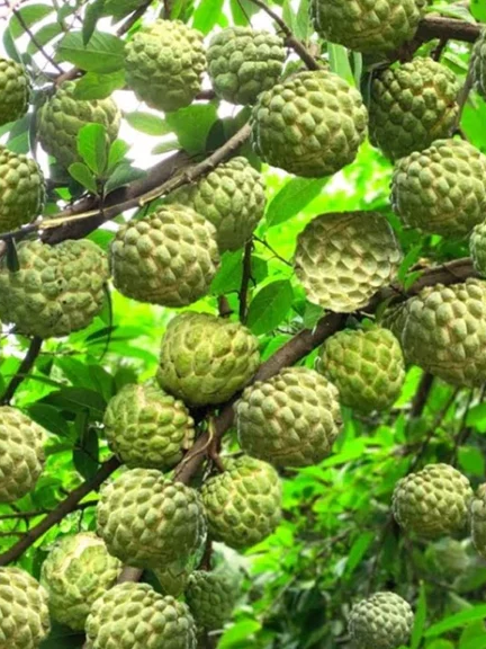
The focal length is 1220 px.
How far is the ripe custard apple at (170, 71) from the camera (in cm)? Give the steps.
Opposite edges: (166, 19), (166, 112)
True span ≈ 10.9 cm
Span in pixels = 112 - 19 = 93 px
Depth = focal length · true span / span in pixels = 1220 · 10.9 / 93 = 143.0 cm
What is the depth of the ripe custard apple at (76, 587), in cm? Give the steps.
Opposite edges: (103, 541), (50, 616)
True span ≈ 10.6 cm
Span in pixels = √((103 - 50)² + (616 - 541)²) = 92 px
Depth = focal length · true span / span in pixels = 1220 · 10.6 / 92 = 140.6 cm
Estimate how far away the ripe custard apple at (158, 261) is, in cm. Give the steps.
Opposite edges: (109, 255), (220, 255)
True span ≈ 11.2 cm
Span in pixels = 220 - 109 = 111 px
Depth = focal length · true span / span in pixels = 1220 · 11.2 / 111 = 123.1 cm
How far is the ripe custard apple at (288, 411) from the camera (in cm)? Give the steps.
Opposite edges: (234, 418), (343, 418)
True span ≈ 10.9 cm
Span in pixels = 343 - 234 = 109 px
Depth = focal length · true span / span in pixels = 1220 · 10.9 / 109 = 122.0 cm
